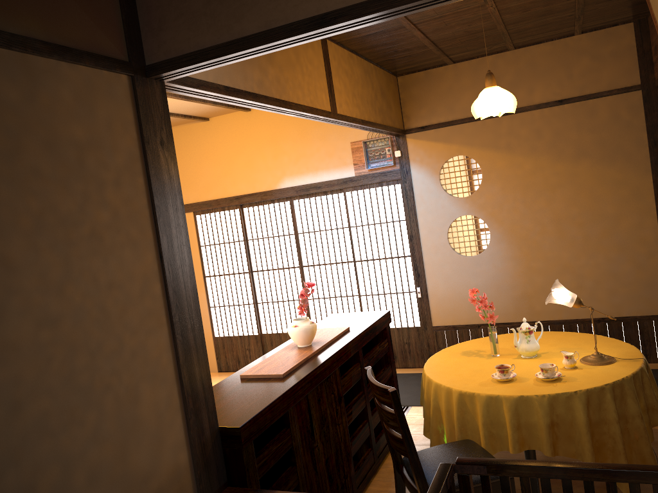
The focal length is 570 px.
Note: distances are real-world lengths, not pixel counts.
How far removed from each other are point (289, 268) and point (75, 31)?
474 centimetres

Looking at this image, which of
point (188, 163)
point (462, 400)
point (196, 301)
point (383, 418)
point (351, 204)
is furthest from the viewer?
point (351, 204)

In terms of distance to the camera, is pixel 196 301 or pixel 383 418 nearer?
pixel 196 301

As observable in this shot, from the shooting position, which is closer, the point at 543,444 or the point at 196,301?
the point at 196,301

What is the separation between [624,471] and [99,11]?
2319mm

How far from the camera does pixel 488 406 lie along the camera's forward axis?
10.2 feet

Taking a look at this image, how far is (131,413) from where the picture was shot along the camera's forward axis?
2000 mm

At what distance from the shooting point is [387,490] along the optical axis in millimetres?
3604

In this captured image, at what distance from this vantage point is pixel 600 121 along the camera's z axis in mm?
5133

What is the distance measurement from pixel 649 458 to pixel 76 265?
2.98 meters

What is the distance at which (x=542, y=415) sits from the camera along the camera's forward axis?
2955mm

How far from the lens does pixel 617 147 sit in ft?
16.7

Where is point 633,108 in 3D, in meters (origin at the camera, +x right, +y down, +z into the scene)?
(2.69, -1.07, 5.02)

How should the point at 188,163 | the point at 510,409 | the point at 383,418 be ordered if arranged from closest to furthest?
the point at 383,418, the point at 510,409, the point at 188,163

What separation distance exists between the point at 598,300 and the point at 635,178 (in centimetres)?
115

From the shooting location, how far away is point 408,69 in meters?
5.60

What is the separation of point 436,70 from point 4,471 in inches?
199

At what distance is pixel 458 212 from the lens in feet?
18.7

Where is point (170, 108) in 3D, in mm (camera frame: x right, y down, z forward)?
(-1627, -1253, 5849)

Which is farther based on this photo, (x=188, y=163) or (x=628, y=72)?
(x=188, y=163)

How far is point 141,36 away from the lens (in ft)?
7.42

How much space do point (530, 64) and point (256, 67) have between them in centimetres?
324

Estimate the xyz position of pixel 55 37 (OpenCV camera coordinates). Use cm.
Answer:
(-91, -64, 189)
